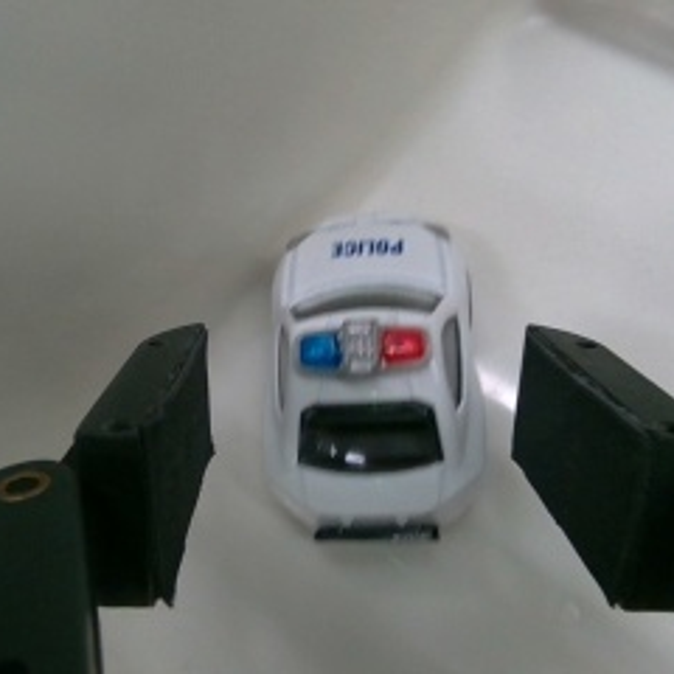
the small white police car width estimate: 4.1 cm
